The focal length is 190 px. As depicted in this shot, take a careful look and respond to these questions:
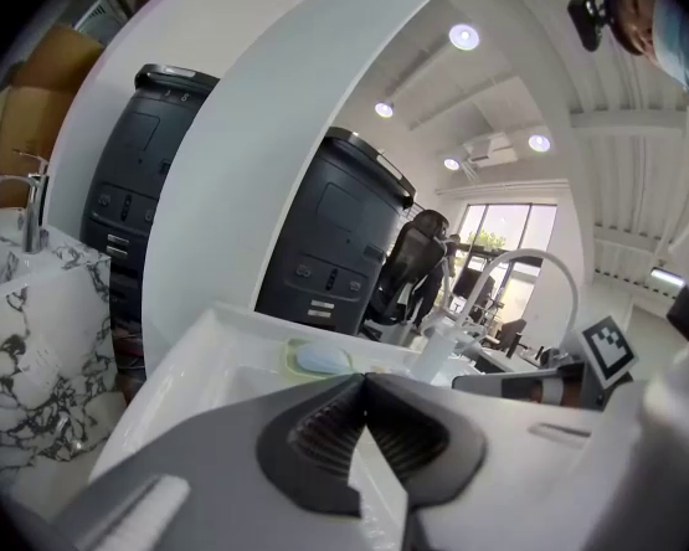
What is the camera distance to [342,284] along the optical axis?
0.726 metres

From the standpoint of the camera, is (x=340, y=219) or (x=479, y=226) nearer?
(x=340, y=219)

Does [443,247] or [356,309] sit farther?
[443,247]

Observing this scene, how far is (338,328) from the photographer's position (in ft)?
2.572

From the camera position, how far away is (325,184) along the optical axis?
588 millimetres

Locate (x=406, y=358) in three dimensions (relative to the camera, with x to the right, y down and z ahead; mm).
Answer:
(143, 192, 394)

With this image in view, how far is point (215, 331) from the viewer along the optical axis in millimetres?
239

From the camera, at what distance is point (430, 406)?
0.062m

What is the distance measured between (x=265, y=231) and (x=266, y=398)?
0.901ft

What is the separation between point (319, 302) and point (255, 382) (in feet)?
1.578

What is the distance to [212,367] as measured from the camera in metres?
0.186

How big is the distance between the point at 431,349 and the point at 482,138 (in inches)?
255.60

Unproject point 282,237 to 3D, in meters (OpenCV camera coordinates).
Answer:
(-0.197, -0.121, 0.577)

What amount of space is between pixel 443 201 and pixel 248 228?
717.1cm

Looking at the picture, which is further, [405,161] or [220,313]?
[405,161]

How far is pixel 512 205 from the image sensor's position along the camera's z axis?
438.6 cm

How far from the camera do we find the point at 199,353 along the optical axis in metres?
0.185

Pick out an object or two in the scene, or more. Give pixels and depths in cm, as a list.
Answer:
- soap dish [319,361]: 26.2 cm
